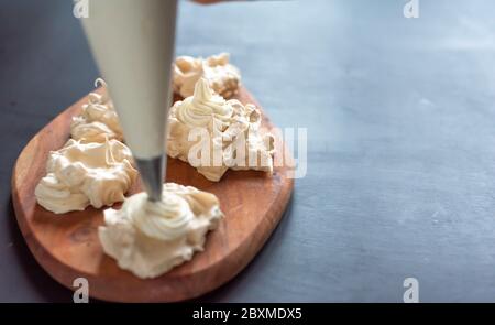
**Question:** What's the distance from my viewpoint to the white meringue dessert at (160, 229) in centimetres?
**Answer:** Approximately 65.8 centimetres

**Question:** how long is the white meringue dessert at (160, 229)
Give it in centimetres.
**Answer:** Approximately 8.0 centimetres

